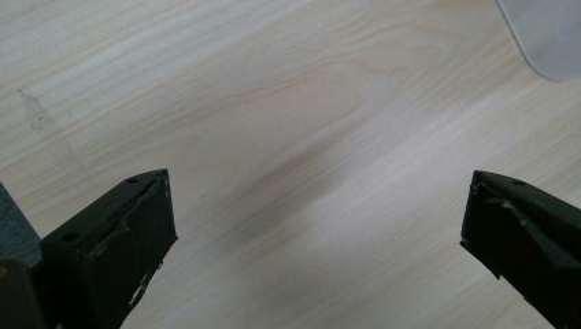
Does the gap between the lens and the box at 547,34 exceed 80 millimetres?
yes
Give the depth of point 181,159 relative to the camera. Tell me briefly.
Depth: 150 millimetres.
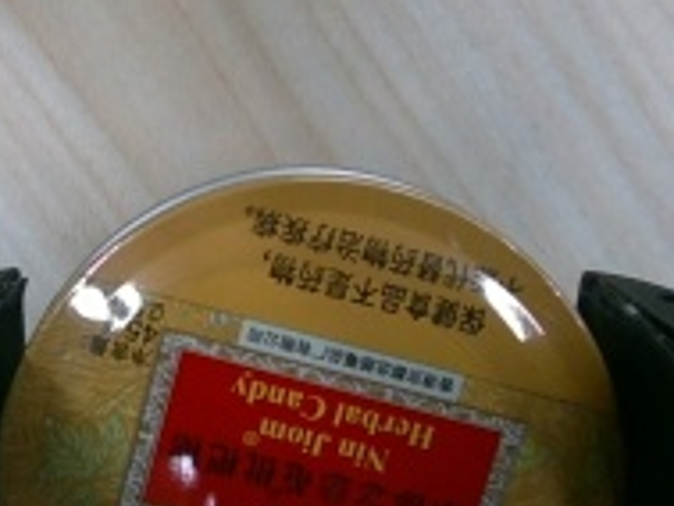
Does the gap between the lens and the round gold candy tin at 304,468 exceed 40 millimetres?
yes
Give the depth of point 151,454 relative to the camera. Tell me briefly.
Depth: 71 millimetres.
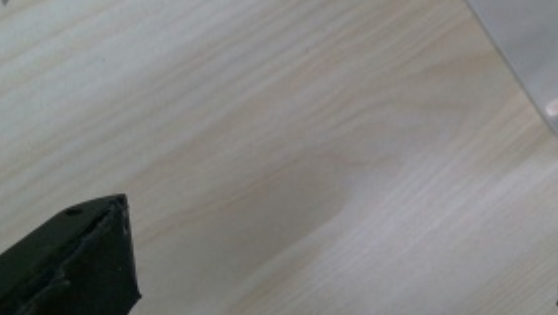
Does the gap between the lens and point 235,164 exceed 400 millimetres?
no
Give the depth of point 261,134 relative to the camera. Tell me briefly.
Depth: 186 millimetres.
